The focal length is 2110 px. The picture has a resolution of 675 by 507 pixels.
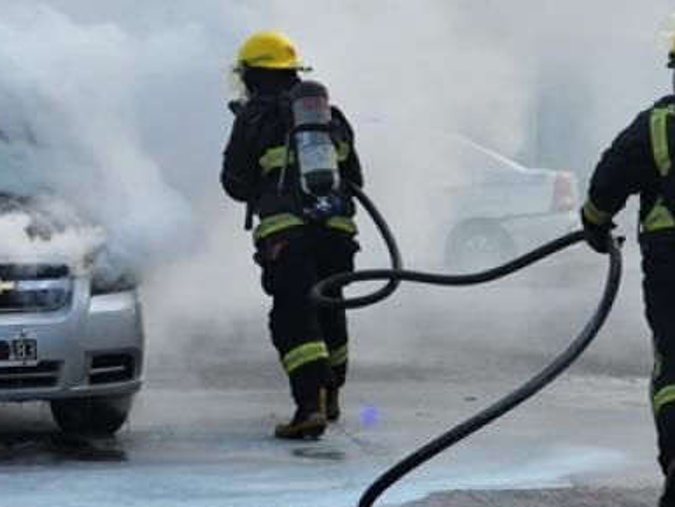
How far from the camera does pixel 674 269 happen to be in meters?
7.08

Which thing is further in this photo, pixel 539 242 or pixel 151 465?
pixel 539 242

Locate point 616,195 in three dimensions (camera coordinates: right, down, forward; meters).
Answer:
(0.93, -0.19, 7.15)

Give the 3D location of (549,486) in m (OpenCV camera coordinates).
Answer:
(0.74, 0.81, 7.45)

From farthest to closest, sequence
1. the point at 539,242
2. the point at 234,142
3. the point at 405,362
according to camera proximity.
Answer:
1. the point at 539,242
2. the point at 405,362
3. the point at 234,142

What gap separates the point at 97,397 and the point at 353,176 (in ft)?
5.06

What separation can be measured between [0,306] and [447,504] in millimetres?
1950

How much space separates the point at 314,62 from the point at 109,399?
606 centimetres

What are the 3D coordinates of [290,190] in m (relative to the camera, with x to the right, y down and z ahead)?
(-0.19, -0.26, 8.66)

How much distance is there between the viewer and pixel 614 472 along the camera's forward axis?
7.83 m

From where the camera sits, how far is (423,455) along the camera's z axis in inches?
264

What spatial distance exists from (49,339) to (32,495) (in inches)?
43.6

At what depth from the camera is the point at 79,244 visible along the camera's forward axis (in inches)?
324

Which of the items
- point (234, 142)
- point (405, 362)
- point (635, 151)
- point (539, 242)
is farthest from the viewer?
point (539, 242)

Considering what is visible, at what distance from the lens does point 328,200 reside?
8.65 m

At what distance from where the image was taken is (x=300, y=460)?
7933mm

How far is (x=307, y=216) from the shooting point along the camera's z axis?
8.63 m

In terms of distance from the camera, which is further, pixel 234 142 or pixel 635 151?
pixel 234 142

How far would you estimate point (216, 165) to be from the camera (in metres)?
11.6

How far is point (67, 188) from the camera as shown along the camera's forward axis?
880 cm

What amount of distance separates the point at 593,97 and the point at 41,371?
15141 millimetres

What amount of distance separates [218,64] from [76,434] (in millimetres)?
3088
